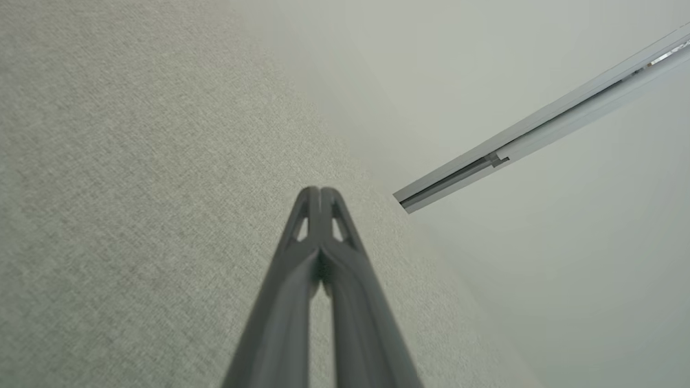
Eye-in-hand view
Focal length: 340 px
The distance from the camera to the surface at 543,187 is 29.1 in.
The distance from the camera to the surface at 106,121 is 6.8 in.
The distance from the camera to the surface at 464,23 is 23.7 in.
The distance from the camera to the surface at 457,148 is 28.7 in.
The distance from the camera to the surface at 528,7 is 22.6 in.
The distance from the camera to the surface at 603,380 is 38.1 in.
